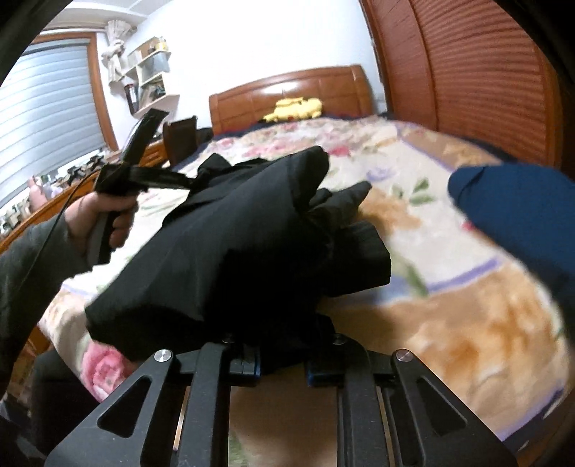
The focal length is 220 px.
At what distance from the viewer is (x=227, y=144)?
1.558 meters

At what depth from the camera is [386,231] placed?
10.75 inches

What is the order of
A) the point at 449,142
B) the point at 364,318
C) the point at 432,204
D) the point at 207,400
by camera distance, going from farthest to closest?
the point at 449,142 > the point at 432,204 > the point at 364,318 > the point at 207,400

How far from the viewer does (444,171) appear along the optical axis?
1.160 ft

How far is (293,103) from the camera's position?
1521 millimetres

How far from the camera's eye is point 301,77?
1.538 meters

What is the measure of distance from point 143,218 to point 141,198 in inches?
14.67

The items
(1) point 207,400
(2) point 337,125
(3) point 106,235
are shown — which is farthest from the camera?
(2) point 337,125

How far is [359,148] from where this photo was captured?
66.0 centimetres

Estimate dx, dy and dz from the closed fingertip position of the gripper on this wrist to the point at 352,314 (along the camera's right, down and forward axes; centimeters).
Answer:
(6.0, 2.7, 4.4)

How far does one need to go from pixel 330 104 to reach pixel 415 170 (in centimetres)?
152.6

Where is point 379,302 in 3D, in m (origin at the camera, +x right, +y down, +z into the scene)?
(0.087, 0.056, 0.176)

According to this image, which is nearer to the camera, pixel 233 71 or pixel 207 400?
pixel 207 400

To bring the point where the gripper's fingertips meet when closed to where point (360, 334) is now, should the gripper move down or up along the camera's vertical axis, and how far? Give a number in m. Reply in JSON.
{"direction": "down", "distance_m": 0.039}

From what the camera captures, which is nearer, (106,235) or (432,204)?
(106,235)

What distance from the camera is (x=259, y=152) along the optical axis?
1.024 metres

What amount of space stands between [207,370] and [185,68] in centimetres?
253.3

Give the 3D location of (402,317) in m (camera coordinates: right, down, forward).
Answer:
(0.101, 0.064, 0.155)

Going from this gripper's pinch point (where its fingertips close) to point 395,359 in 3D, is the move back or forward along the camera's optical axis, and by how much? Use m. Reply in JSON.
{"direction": "back", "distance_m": 0.066}

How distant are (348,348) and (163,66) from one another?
2.509 meters

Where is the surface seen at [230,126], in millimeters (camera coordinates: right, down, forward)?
(-463, -1030, 1814)

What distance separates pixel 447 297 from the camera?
15.0cm

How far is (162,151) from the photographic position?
5.748 feet

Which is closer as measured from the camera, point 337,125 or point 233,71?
point 337,125

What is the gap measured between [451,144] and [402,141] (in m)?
0.170

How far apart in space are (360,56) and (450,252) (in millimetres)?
2071

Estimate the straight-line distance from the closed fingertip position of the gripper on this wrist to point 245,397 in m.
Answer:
0.084
